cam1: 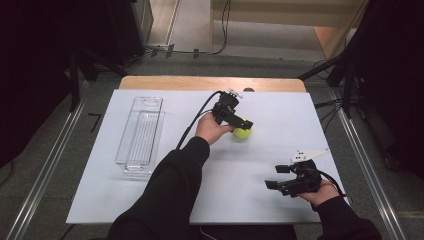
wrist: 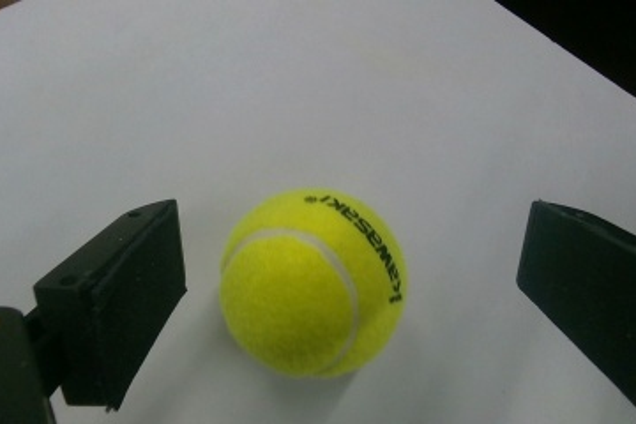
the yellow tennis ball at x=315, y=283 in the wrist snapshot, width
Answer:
6.1 cm
